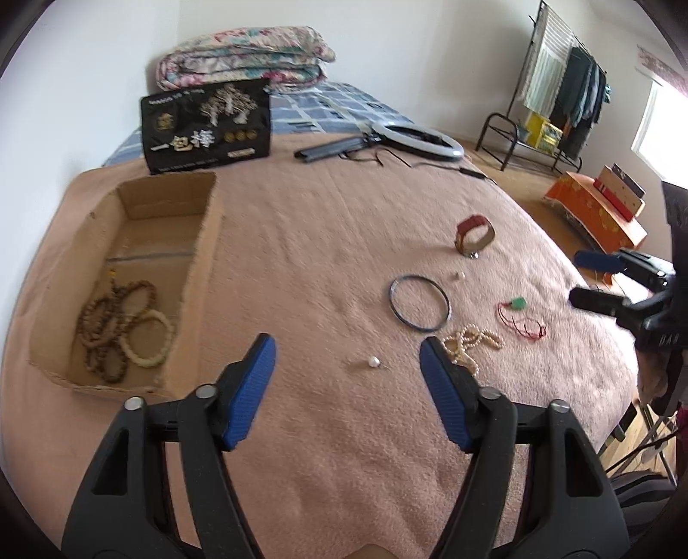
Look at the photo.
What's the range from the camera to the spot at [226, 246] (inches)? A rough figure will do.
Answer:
~11 in.
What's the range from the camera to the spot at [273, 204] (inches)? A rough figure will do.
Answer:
~13 in.
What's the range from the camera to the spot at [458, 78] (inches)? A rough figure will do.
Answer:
~57 in.
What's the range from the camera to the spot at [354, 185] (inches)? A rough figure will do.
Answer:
~16 in.
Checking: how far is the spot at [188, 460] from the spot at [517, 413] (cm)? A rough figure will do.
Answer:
~10 cm.
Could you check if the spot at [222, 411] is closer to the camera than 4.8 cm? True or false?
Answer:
False.
